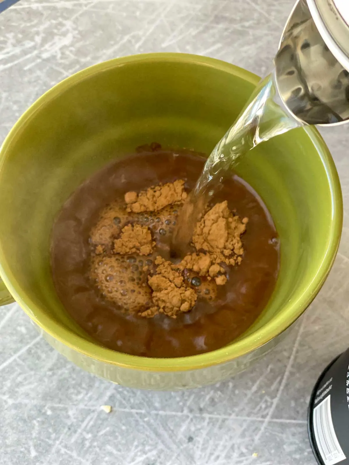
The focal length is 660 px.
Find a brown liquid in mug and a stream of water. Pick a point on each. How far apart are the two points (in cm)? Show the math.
Brown liquid in mug: pixel (163, 327), depth ≈ 23.7 cm
Stream of water: pixel (231, 152), depth ≈ 23.3 cm
Difference across the image ≈ 6.7 cm
Depth difference = 23.7 - 23.3 = 0.4 cm
Total distance = sqrt(difference across the image^2 + depth difference^2) = sqrt(6.7^2 + 0.4^2) = 6.7 cm
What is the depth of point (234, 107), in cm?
23.9
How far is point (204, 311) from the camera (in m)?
0.239
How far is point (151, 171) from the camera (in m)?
0.265
